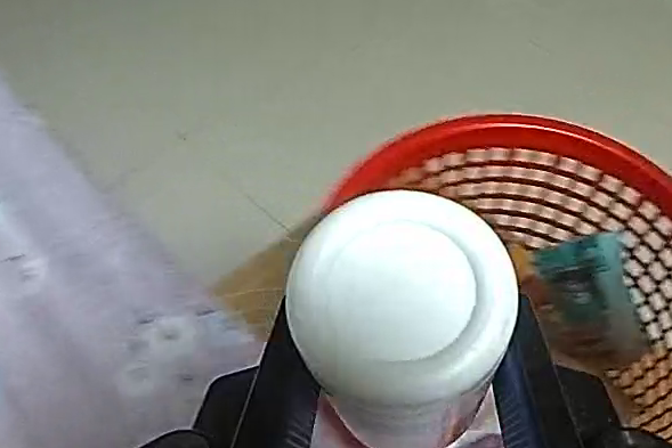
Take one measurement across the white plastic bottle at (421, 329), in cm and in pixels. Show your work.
Actual size ≈ 2.9 cm
Edges: (290, 266), (498, 366)
Size in pixels = sqrt((498 - 290)^2 + (366 - 266)^2) = 231 px
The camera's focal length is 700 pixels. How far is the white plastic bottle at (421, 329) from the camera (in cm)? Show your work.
Distance = focal length * actual size / size in pixels = 700 * 2.9 / 231 = 8.8 cm
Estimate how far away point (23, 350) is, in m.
0.270
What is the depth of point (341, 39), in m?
1.631
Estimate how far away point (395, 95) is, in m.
1.521
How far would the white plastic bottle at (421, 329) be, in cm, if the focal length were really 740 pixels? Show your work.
Distance = focal length * actual size / size in pixels = 740 * 2.9 / 231 = 9.3 cm
